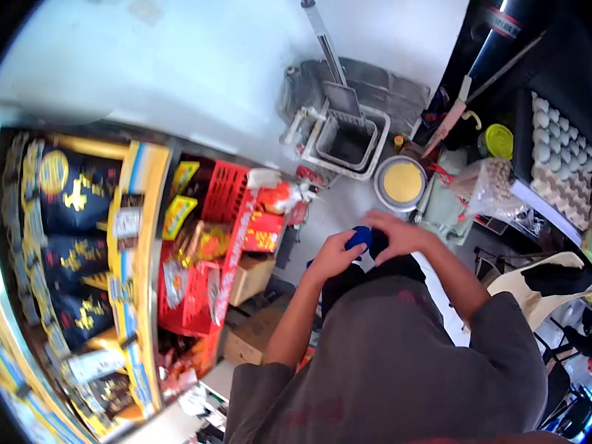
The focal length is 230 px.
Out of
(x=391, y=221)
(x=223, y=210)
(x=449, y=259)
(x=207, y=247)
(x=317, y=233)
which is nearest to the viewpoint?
(x=449, y=259)

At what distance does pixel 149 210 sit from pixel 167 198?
4.8 centimetres

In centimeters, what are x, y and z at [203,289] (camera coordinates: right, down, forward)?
(-37.1, 26.7, 82.7)

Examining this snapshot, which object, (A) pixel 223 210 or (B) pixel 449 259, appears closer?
(B) pixel 449 259

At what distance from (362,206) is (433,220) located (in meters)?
0.531

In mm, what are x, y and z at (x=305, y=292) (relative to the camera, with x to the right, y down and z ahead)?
(19, 142, 443)

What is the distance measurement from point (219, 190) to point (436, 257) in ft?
2.166

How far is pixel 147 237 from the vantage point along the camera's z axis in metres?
0.428

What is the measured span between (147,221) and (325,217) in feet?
3.802

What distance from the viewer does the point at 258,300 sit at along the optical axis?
1346 millimetres

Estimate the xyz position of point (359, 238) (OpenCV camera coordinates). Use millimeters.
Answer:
(138, 36, 482)

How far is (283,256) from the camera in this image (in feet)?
5.079

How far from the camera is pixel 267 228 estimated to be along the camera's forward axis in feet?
3.621

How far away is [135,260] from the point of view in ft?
1.356

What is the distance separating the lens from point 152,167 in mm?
383

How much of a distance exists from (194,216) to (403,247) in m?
0.613

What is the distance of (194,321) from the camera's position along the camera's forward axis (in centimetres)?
81.7

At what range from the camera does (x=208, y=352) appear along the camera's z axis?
0.832 m

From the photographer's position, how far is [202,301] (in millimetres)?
848

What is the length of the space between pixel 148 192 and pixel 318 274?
391 millimetres

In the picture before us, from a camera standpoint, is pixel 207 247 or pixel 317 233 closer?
pixel 207 247

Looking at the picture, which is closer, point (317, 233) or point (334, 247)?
point (334, 247)

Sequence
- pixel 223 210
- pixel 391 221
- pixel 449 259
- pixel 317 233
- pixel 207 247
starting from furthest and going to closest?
pixel 317 233 → pixel 223 210 → pixel 207 247 → pixel 391 221 → pixel 449 259
